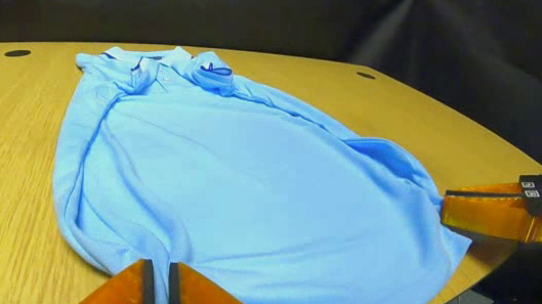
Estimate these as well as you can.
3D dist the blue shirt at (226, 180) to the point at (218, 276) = 10 cm
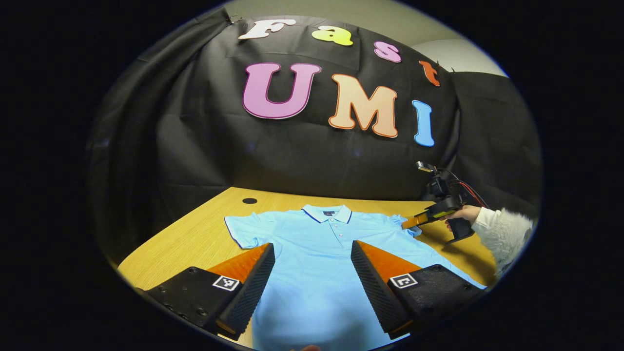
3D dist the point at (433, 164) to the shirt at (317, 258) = 76 cm
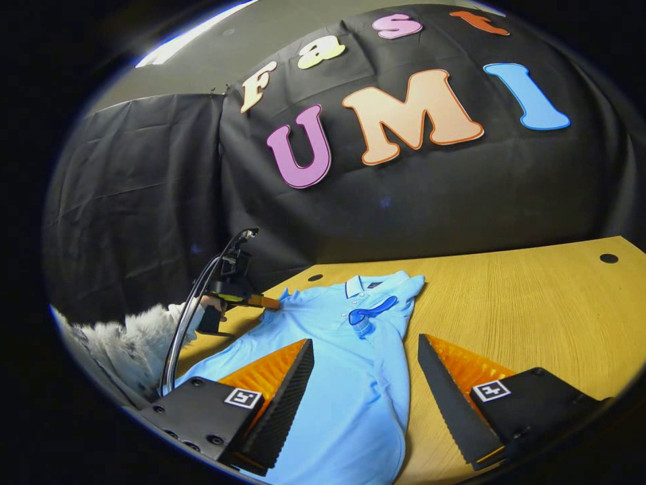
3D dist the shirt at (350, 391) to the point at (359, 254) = 55 cm
